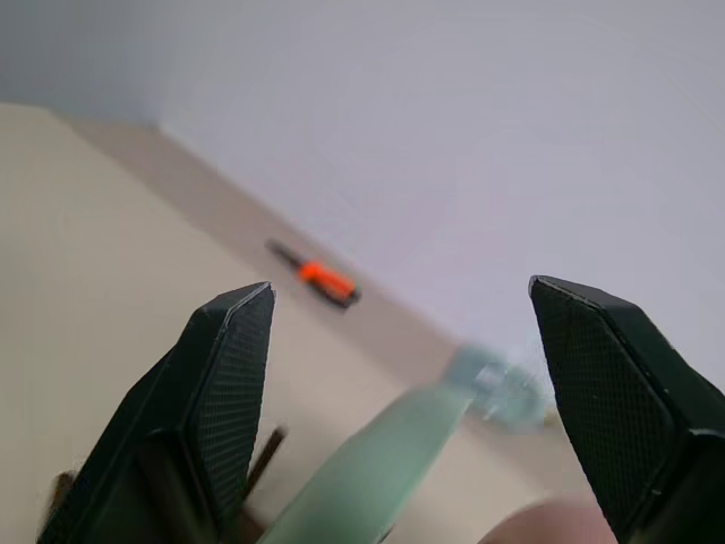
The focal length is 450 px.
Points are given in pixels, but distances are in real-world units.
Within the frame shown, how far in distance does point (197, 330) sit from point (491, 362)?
607 millimetres

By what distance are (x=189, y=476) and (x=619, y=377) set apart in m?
0.064

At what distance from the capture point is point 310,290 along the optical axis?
24.12 inches

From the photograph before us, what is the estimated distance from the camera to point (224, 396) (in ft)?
0.227

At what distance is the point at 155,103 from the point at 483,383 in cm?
74.2

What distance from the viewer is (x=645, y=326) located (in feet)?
0.229

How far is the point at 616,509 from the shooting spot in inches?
2.70

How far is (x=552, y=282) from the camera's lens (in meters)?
0.093

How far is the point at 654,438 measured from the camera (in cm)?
6.0

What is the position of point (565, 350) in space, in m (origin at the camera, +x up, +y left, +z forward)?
(-0.015, -0.040, 0.085)

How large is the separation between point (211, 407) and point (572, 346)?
0.063m

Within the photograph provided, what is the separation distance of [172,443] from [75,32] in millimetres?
1059

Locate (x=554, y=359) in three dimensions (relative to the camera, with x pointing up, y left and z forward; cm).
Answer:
(-1.8, -4.0, 9.0)

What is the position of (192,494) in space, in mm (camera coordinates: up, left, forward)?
(-32, 23, 63)

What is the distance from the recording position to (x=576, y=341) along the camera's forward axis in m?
0.080

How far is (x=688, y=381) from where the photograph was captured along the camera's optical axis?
0.061 m

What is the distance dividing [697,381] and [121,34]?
1.001 meters

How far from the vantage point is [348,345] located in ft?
1.775
